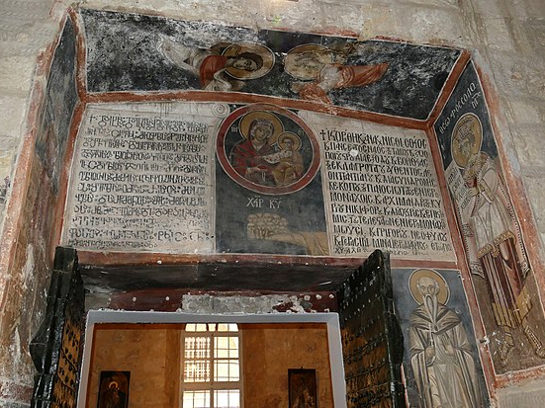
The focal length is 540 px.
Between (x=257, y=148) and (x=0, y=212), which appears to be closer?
(x=0, y=212)

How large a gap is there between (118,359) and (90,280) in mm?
6222

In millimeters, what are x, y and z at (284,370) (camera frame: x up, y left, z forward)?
(-2729, -194, 8875)

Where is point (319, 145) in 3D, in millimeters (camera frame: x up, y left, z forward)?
(422, -344, 3934)

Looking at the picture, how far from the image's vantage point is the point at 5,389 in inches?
95.8

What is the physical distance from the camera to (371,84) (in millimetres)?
3895

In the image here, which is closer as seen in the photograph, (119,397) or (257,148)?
(257,148)

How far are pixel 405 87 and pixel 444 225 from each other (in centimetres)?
103

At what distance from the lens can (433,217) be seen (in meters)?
3.82

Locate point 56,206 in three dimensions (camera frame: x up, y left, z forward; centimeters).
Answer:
(-2, 131, 330)

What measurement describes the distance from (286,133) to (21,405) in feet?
7.81

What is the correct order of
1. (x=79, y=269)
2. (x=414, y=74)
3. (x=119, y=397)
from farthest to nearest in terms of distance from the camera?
(x=119, y=397) > (x=414, y=74) > (x=79, y=269)

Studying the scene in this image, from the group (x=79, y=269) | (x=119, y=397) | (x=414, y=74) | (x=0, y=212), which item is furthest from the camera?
(x=119, y=397)

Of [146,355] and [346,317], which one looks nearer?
[346,317]

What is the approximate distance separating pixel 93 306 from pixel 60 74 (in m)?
1.45

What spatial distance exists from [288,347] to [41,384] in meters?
6.72

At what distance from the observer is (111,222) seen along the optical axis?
131 inches

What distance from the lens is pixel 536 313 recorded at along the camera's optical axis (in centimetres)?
292

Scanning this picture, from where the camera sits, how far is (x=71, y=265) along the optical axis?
3.00 meters

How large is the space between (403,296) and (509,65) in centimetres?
166

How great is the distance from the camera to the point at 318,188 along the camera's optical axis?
3.76m

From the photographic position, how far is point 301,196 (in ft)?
12.1

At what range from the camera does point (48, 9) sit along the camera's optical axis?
10.3ft
